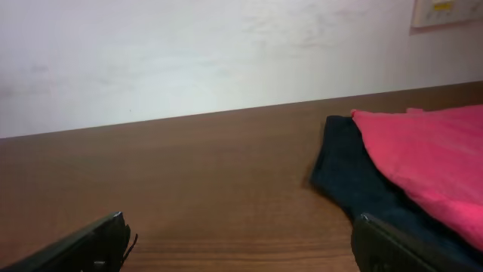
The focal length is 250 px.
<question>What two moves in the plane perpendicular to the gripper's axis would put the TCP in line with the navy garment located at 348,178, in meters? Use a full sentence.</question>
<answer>The in-plane displacement from the gripper axis to the navy garment located at 348,178 amounts to 0.147 m to the right and 0.120 m down.</answer>
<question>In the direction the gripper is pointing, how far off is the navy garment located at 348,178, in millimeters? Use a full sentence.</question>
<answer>Projected onto the approach axis, the distance from the fingertips to the navy garment located at 348,178 comes to 206 mm.</answer>
